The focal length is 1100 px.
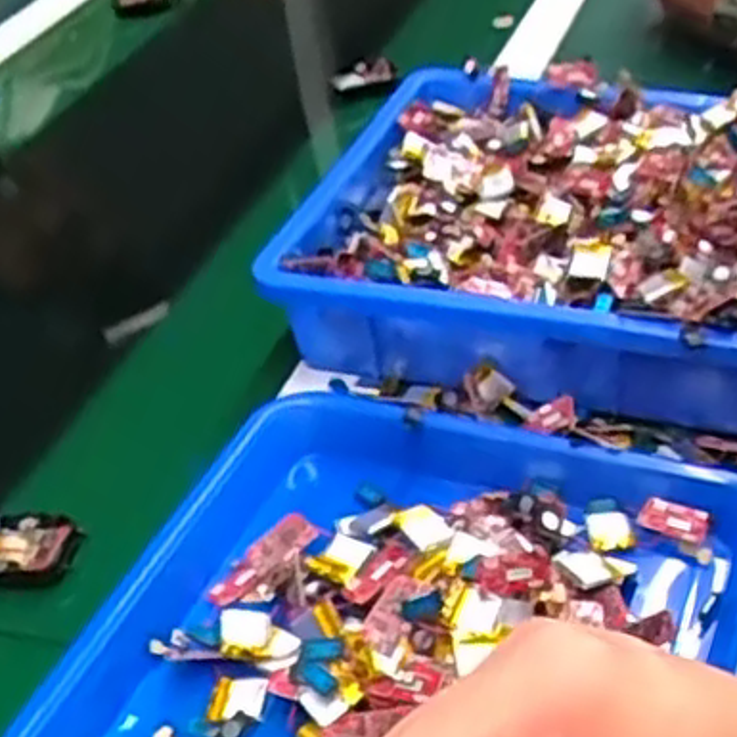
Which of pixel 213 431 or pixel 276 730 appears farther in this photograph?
pixel 213 431

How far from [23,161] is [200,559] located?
3.076 feet

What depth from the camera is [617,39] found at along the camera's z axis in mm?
1005

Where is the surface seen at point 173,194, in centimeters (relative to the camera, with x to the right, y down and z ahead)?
(-22.7, -20.1, 140.7)

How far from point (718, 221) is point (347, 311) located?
0.181 metres

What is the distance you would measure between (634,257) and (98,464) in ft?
3.851

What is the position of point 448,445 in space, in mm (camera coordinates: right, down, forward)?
(37, 36, 509)

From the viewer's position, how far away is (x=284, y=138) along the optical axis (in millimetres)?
1423

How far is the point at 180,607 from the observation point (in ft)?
1.522

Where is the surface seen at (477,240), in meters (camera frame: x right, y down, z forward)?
(0.059, -0.067, 0.600)

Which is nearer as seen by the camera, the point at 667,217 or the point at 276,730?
the point at 276,730

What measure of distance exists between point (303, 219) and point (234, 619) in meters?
0.261

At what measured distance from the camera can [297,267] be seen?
0.560 metres

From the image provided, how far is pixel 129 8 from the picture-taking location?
1.036m

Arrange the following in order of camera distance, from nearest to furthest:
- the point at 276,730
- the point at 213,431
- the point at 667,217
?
the point at 276,730 < the point at 667,217 < the point at 213,431

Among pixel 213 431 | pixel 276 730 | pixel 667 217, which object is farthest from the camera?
pixel 213 431

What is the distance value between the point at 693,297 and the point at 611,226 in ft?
0.269

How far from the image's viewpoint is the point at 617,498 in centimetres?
48.5

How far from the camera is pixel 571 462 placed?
0.489 meters

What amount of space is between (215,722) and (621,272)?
284 mm

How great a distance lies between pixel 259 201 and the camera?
4.753 ft

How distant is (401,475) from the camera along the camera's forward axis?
51.9 cm
